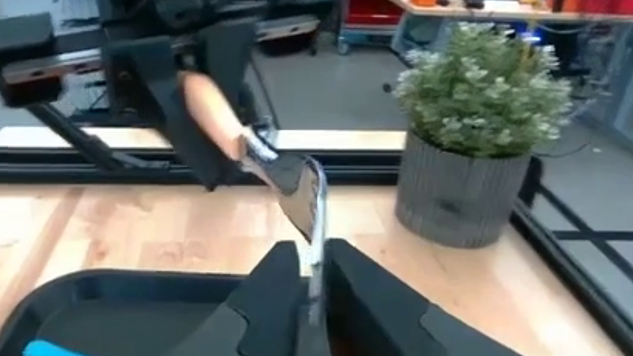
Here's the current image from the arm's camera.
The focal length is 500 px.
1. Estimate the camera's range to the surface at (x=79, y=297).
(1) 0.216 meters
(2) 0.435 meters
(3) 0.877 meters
(2)
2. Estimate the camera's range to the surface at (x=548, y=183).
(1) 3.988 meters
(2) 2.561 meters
(2)
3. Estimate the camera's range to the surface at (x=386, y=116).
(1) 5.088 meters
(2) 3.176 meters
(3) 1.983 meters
(2)
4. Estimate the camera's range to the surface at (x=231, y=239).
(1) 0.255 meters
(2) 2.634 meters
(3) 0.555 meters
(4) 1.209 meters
(3)
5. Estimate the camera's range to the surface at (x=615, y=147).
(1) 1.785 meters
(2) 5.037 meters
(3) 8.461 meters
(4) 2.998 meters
(4)
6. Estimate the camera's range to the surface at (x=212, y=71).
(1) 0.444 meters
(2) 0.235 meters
(2)
